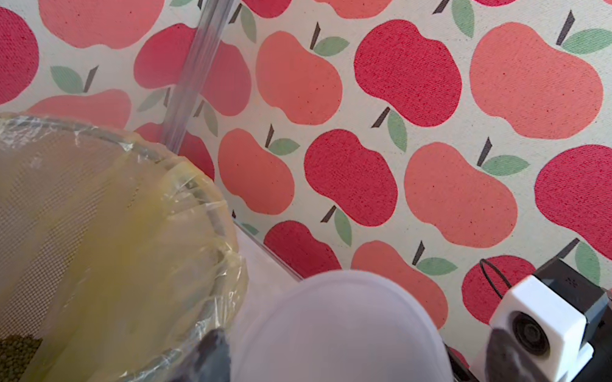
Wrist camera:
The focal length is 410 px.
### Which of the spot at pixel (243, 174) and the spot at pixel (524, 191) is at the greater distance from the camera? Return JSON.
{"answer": "spot at pixel (243, 174)"}

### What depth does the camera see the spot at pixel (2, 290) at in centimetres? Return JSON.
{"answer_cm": 43.0}

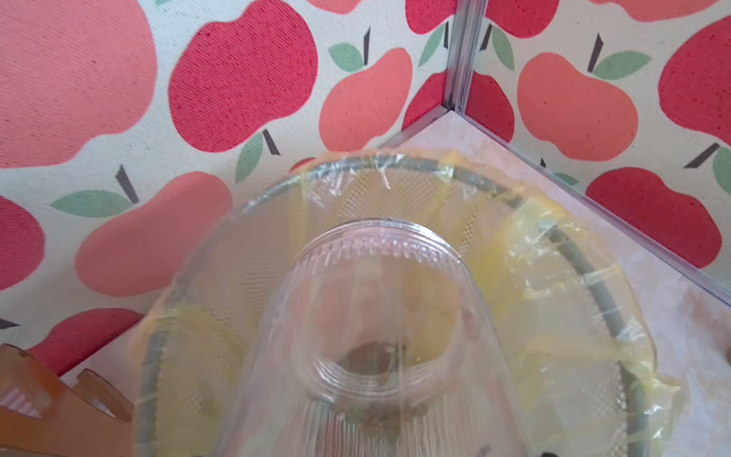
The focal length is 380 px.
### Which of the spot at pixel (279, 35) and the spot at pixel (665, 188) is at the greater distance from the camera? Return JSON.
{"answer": "spot at pixel (665, 188)"}

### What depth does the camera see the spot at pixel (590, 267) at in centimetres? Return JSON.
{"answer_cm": 18.9}

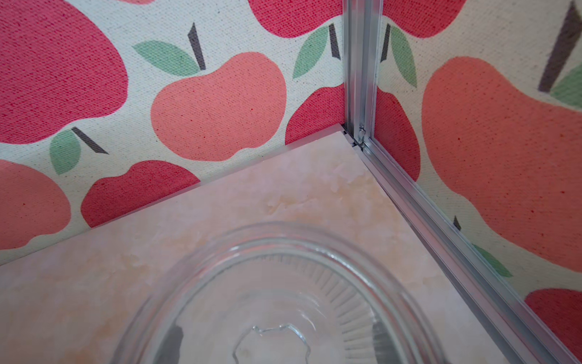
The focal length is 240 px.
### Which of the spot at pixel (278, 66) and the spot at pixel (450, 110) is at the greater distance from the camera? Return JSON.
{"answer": "spot at pixel (278, 66)"}

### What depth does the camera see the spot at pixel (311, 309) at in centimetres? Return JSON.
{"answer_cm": 22.6}

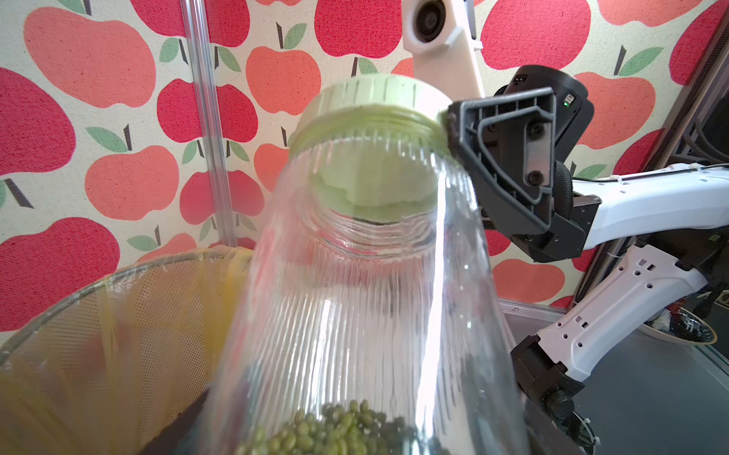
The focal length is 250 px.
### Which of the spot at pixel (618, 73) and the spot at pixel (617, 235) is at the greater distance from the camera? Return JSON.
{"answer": "spot at pixel (618, 73)"}

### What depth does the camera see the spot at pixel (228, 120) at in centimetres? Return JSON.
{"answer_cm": 66.7}

